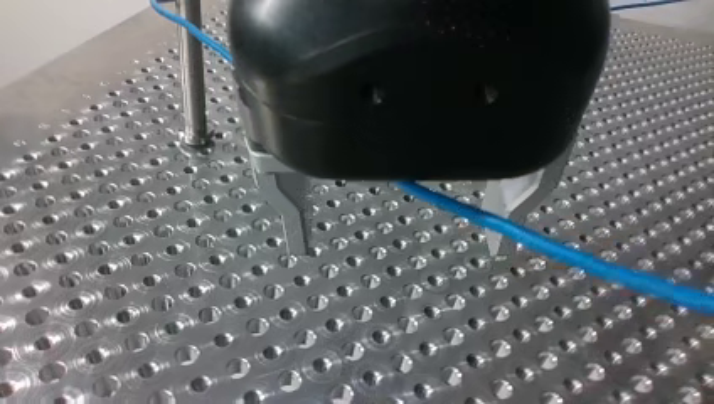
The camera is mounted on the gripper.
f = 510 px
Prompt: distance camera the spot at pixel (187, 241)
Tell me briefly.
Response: Maybe 24 cm.

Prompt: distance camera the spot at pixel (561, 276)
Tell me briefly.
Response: Maybe 26 cm.

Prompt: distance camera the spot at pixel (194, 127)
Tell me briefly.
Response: Maybe 29 cm.

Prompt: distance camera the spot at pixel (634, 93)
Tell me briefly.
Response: Maybe 46 cm.

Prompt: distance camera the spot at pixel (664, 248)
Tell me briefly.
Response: Maybe 29 cm.

